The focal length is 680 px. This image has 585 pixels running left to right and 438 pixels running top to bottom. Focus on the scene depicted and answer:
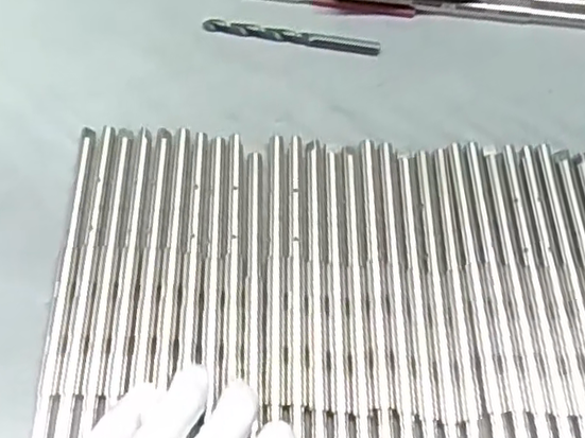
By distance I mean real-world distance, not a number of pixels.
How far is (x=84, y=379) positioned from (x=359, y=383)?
0.13 meters

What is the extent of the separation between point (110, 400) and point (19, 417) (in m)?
0.04

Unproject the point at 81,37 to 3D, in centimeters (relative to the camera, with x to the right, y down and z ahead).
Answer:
(-12.6, -10.8, 40.1)

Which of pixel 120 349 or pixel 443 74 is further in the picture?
pixel 443 74

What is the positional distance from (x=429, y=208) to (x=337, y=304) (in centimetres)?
7.5

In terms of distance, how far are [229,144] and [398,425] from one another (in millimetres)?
168

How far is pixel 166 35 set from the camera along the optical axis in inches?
15.97

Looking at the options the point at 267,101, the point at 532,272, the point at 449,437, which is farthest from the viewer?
the point at 267,101

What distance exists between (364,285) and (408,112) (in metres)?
0.11

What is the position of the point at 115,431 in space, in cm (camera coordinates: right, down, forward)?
(-7.6, 9.1, 29.0)

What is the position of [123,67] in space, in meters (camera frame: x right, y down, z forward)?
(-0.098, -0.088, 0.392)

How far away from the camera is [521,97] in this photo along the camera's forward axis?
0.41 meters

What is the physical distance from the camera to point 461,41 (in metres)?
0.42

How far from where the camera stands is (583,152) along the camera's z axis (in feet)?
1.27

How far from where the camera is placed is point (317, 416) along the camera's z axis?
310 mm

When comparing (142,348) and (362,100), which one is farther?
(362,100)

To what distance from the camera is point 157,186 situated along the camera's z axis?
0.36 meters

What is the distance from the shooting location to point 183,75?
1.288ft

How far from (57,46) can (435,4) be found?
229mm

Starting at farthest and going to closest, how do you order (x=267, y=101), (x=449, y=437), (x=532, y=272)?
(x=267, y=101)
(x=532, y=272)
(x=449, y=437)

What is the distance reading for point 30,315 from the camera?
319 millimetres

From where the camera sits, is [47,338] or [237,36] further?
[237,36]

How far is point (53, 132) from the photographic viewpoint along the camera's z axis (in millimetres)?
367
